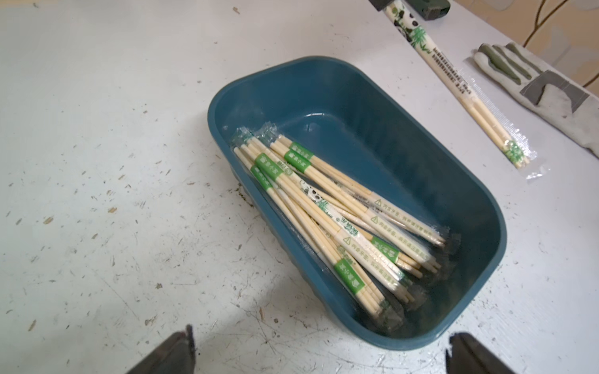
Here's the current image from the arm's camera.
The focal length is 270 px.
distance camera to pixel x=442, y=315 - 6.4 in
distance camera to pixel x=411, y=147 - 10.3 in
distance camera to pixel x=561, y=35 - 18.4 in
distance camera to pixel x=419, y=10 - 20.3 in
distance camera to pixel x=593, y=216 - 11.2 in
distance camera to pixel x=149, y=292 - 8.4 in
